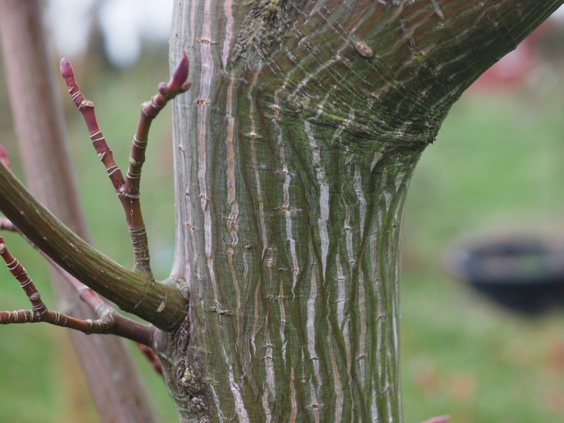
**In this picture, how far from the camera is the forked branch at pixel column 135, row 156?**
I'd estimate 277 millimeters.

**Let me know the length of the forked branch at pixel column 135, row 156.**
My estimate is 80 millimeters.

